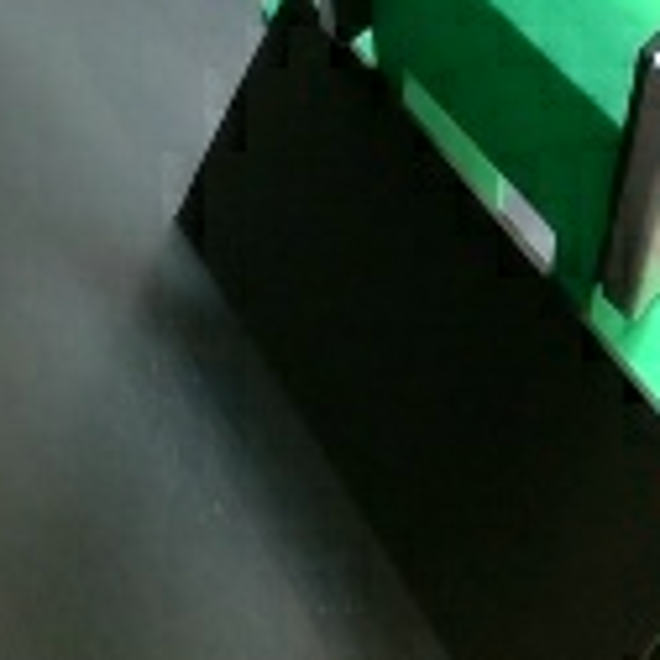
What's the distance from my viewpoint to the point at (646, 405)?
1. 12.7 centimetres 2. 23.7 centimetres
1

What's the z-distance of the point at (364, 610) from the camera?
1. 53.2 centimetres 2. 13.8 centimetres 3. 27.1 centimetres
2

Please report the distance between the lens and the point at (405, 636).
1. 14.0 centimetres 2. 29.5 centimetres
1

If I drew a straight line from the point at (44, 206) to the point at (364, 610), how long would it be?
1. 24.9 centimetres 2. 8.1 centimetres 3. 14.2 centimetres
2

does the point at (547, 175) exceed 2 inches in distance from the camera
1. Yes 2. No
1

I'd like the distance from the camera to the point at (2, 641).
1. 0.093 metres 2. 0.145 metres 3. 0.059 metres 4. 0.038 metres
1

